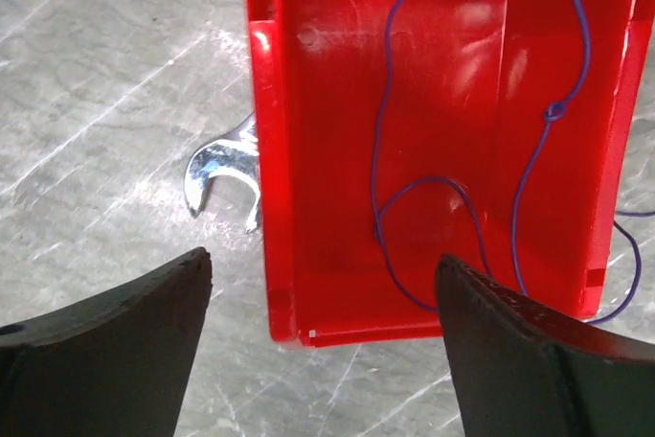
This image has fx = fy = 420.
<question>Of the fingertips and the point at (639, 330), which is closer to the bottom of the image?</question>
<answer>the point at (639, 330)</answer>
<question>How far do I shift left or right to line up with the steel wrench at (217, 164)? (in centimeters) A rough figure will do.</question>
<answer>6 left</answer>
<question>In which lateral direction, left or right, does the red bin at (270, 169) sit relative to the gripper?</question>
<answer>left</answer>
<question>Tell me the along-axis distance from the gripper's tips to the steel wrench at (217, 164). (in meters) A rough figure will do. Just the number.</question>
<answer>0.07</answer>
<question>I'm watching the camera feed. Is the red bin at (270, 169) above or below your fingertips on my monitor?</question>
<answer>above</answer>
